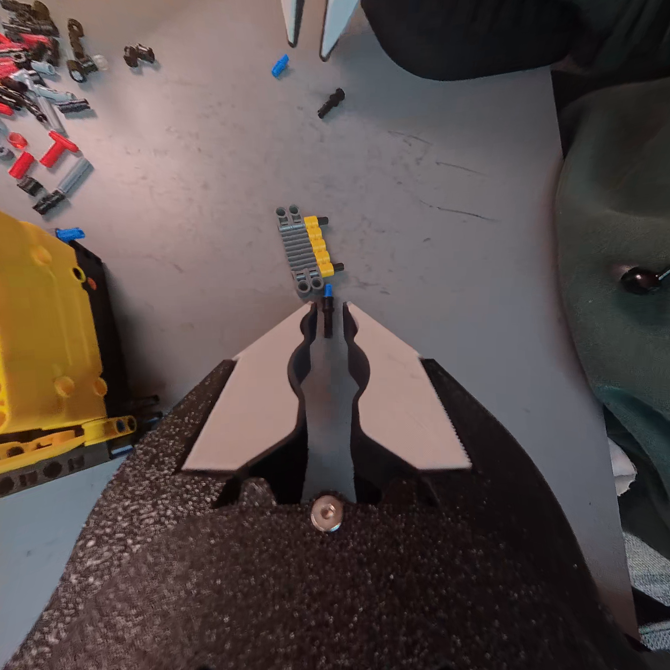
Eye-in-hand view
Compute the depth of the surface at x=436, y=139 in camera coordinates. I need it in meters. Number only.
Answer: 0.207
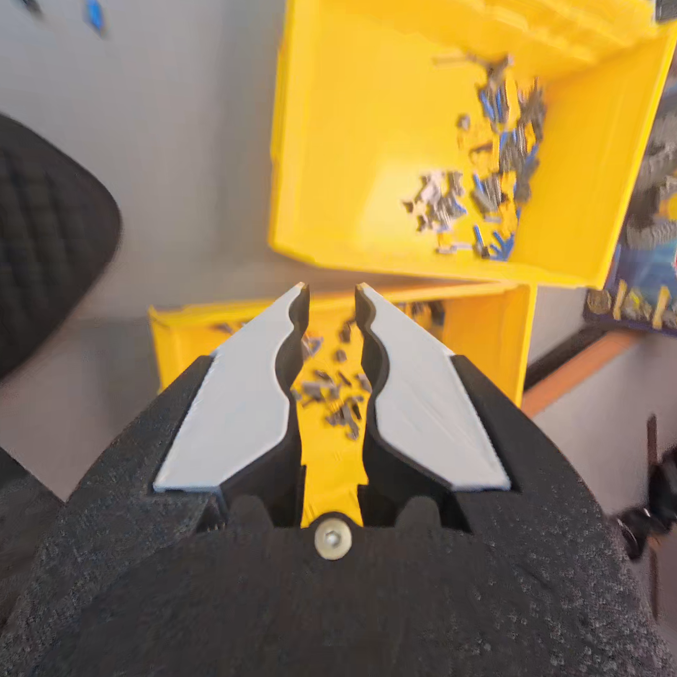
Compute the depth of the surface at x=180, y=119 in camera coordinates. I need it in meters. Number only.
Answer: 0.238
